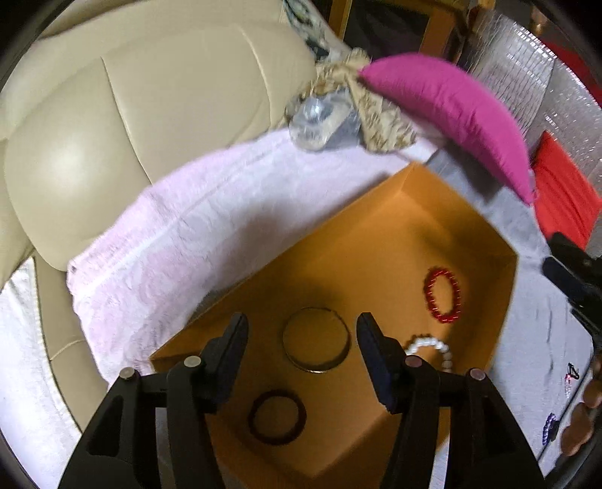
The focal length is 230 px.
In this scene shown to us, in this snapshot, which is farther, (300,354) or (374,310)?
(374,310)

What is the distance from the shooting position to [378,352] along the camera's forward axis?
8.3cm

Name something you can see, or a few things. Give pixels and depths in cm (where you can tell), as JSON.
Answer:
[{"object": "magenta pillow", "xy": [448, 109], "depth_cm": 27.2}, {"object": "pink towel", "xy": [196, 222], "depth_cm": 25.9}, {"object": "red cushion", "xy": [564, 203]}, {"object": "orange box", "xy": [380, 241], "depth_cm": 25.9}, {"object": "thin metal bangle", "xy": [317, 339]}, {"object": "white bead bracelet", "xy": [433, 348]}]

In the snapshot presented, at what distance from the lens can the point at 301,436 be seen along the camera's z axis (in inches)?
5.88

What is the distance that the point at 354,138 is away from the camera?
0.388 meters

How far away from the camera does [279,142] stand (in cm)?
36.9

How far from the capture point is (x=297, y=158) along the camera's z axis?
348mm

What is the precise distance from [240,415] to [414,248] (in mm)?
260

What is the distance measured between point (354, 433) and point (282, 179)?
0.314 m

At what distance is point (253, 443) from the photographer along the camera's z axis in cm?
14.2

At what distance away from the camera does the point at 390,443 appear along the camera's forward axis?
146 mm

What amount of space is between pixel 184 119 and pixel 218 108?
0.192ft

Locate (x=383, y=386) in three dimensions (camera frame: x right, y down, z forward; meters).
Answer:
(0.031, 0.048, 0.074)

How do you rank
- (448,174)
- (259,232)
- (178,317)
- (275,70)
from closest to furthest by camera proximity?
(178,317) → (259,232) → (275,70) → (448,174)

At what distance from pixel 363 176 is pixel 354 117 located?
127mm

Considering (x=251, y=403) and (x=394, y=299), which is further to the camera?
(x=394, y=299)

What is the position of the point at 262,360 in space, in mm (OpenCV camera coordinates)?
(-33, 87, 181)

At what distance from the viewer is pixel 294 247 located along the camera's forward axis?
18.0 cm
